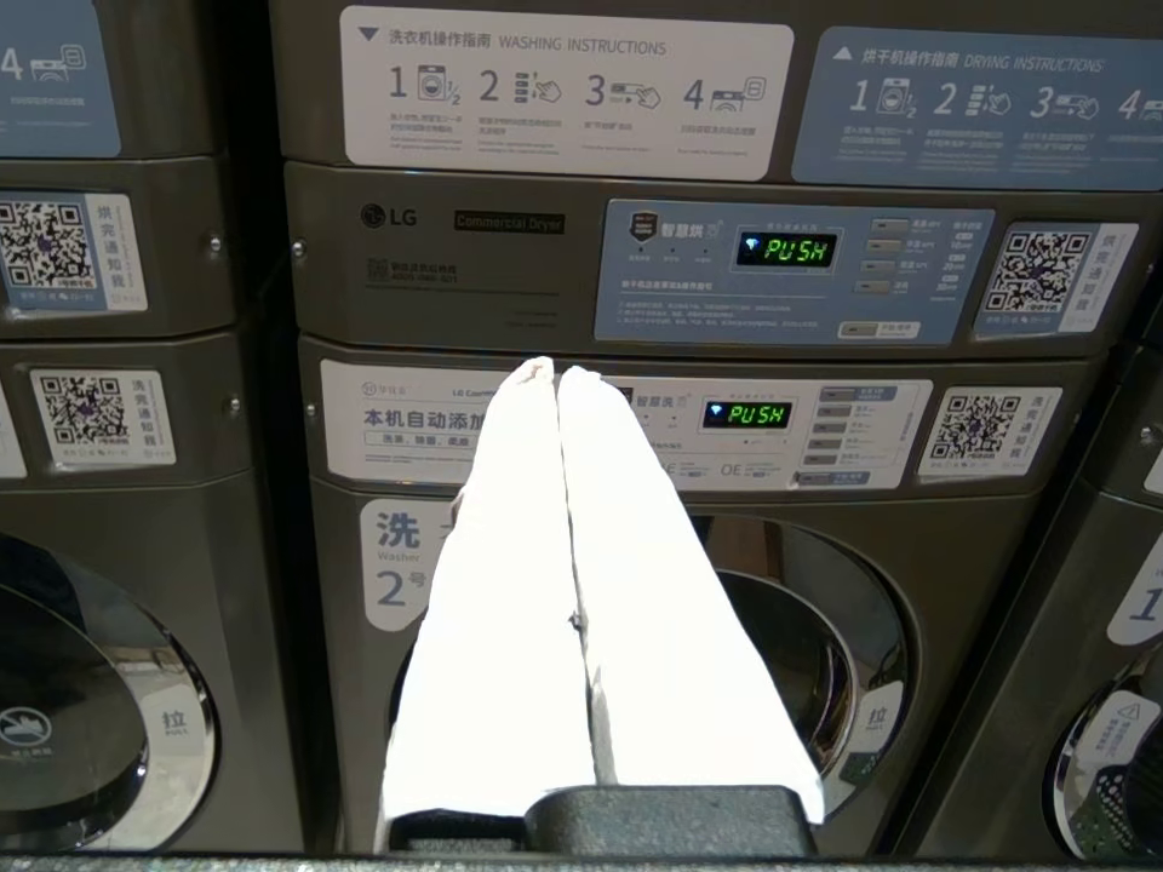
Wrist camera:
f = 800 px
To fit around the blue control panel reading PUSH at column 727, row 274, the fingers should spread 10.2 cm.
